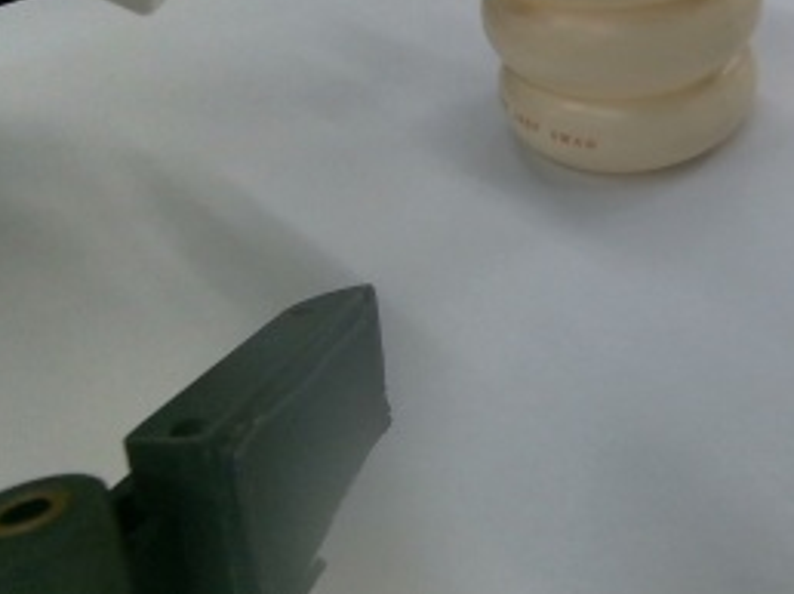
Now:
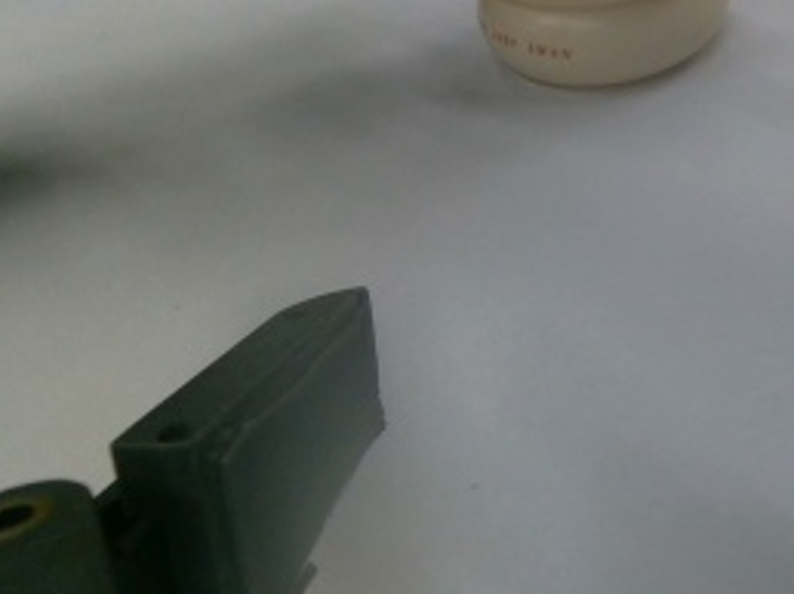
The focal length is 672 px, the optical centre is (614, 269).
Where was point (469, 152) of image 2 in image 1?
[487, 239]
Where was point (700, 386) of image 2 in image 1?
[725, 529]
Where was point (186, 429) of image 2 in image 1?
on the gripper
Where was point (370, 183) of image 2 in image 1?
[385, 268]
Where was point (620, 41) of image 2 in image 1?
[645, 132]
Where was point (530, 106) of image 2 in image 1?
[550, 190]
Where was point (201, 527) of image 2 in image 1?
on the gripper
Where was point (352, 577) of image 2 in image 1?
out of view
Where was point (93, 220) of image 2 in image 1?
[99, 293]
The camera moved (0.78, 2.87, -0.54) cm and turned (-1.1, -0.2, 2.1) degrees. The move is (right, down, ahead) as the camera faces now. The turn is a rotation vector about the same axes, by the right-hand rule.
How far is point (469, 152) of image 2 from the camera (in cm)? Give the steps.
Match in image 1: (487, 239)
Lens distortion: small
Corrected for the turn = (487, 239) rotated by (1.1, 0.2, -2.1) degrees = (488, 231)
Disparity in y = 231 - 152 = 79 px
Pixels from centre = 231 - 269 = -38 px
Depth = (focal length * move down - pixels from centre * move ahead) / disparity = (672 * 2.87 - (-38) * (-0.54)) / 79 = (1928.64 - 20.52) / 79 = 1908.12 / 79 = 24.2 cm
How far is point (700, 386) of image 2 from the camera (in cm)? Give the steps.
Match in image 1: (725, 529)
Lens distortion: small
Corrected for the turn = (725, 529) rotated by (1.1, 0.2, -2.1) degrees = (736, 510)
Disparity in y = 510 - 386 = 124 px
Pixels from centre = 510 - 269 = 241 px
Depth = (focal length * move down - pixels from centre * move ahead) / disparity = (672 * 2.87 - 241 * (-0.54)) / 124 = (1928.64 - (-130.14)) / 124 = 2058.78 / 124 = 16.6 cm
